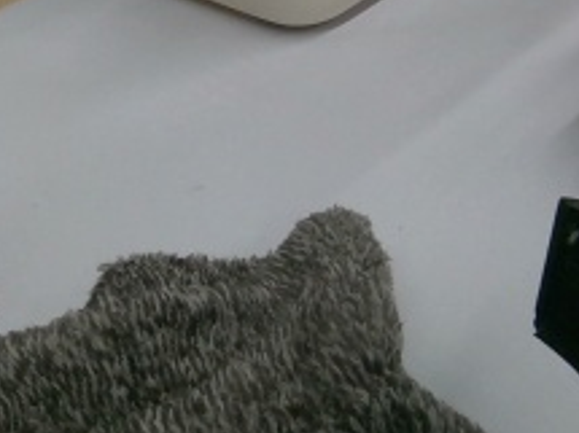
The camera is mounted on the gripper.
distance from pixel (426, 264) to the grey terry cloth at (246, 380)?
0.089 m
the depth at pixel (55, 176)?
0.255 m
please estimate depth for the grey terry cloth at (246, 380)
0.141 m
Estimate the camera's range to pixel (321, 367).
0.140 m
